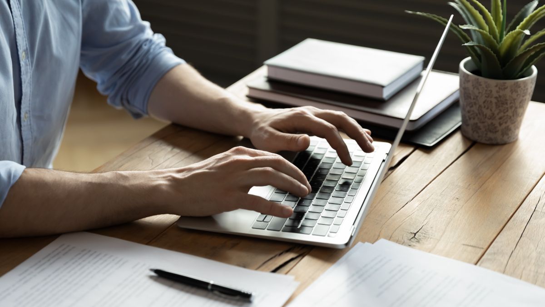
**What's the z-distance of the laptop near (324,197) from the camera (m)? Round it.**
1.13 m

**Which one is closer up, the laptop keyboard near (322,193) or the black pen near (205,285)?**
the black pen

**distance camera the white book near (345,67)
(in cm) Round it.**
141 cm

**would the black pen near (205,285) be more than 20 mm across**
no

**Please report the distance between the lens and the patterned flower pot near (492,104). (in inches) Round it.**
50 in

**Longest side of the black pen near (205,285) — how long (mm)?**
114 mm

